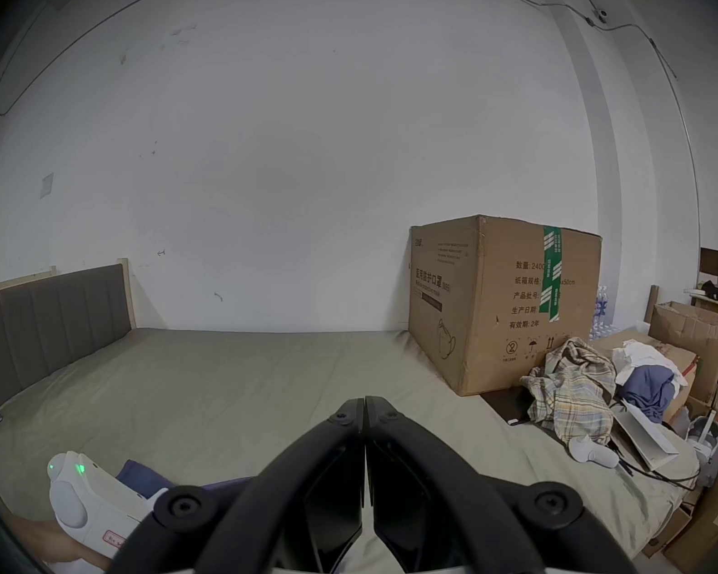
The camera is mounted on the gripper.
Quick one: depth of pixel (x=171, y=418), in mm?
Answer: 477
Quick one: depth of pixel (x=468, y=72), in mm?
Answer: 1013
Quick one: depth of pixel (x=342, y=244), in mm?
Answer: 1143
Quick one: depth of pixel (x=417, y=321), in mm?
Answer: 1079
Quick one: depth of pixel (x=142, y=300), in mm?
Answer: 1093
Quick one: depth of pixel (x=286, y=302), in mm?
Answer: 1167
